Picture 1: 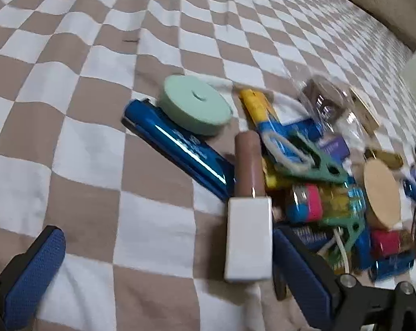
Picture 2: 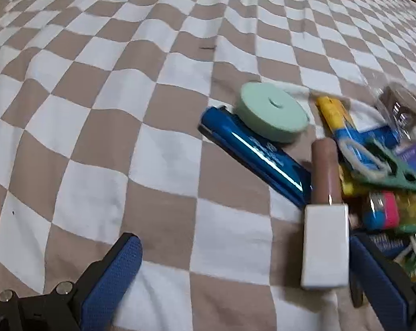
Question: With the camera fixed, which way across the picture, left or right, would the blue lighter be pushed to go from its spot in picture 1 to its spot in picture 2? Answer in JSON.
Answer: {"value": "right"}

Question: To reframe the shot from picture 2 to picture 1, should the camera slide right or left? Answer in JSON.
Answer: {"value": "right"}

